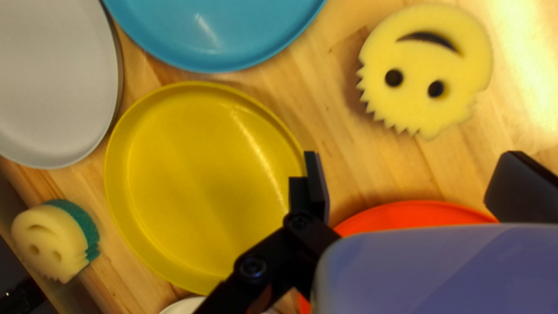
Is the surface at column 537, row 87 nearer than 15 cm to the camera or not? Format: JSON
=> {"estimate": false}
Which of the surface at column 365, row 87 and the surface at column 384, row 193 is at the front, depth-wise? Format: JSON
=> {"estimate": "surface at column 365, row 87"}
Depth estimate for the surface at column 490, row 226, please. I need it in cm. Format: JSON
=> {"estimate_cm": 8.0}
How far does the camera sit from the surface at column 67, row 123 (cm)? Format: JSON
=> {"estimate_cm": 37.8}
